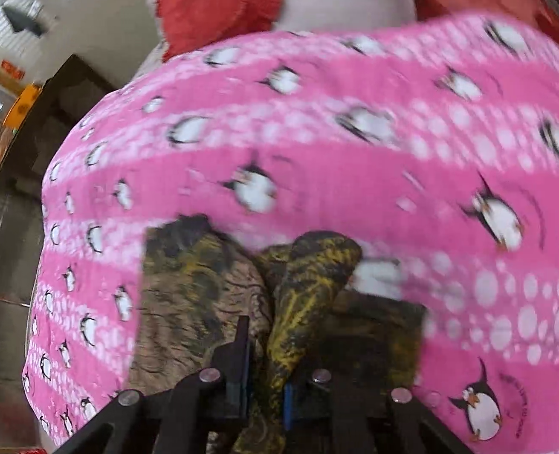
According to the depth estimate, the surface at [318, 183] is 20 cm from the camera.
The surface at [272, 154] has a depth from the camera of 23 cm.
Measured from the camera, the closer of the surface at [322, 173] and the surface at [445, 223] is the surface at [445, 223].
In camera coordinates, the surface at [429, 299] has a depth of 16 cm.
